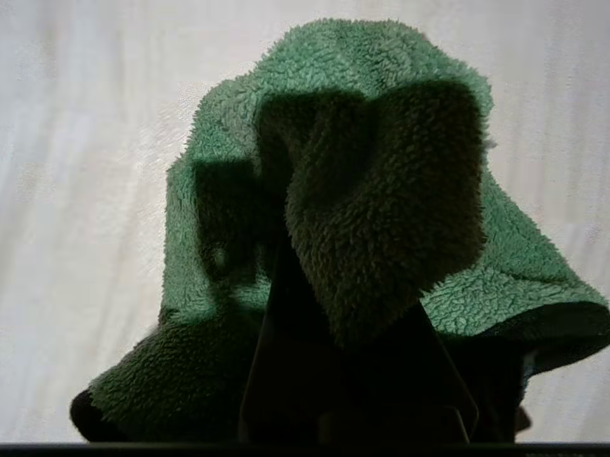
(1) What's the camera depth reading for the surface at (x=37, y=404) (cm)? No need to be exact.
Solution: 13
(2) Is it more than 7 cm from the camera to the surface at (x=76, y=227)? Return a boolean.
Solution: true
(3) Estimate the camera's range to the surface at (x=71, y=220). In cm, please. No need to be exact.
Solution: 14
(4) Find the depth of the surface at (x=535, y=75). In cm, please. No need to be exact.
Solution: 13
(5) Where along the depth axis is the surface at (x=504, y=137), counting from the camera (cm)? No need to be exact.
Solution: 13
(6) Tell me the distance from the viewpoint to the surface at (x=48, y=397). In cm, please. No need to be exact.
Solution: 14
